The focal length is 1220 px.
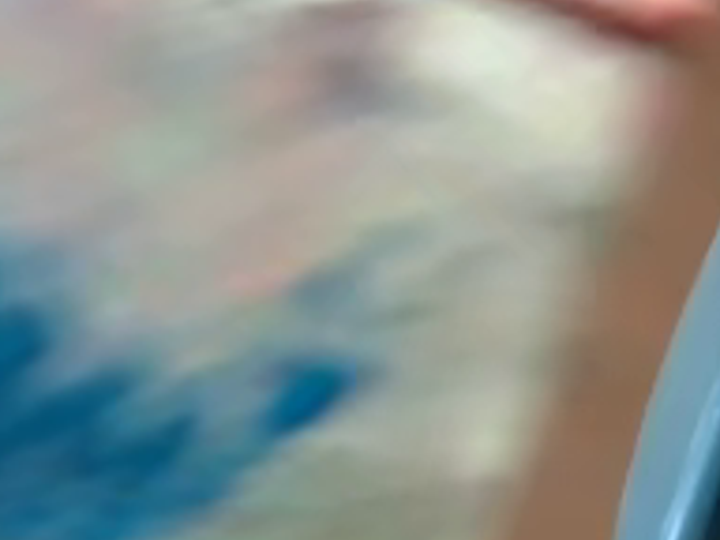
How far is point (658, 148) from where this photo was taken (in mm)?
560

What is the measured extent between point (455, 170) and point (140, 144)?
153 millimetres

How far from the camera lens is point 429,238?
2.099ft

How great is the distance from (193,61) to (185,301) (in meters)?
0.116

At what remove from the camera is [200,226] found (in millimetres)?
615

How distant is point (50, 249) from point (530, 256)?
0.231 meters

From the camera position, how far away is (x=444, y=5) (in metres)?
0.602

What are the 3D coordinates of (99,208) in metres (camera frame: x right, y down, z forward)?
(-0.117, -0.030, 0.602)

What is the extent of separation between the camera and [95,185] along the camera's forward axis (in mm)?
599

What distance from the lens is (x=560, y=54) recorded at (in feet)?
2.001

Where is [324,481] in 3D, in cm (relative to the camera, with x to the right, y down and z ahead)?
(-1.5, 11.0, 66.0)

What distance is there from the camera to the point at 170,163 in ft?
1.985

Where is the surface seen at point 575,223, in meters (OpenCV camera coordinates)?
(0.111, -0.024, 0.616)

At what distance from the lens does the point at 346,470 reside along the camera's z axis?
0.661 metres

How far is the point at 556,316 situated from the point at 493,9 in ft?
0.517

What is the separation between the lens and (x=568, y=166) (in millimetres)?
620
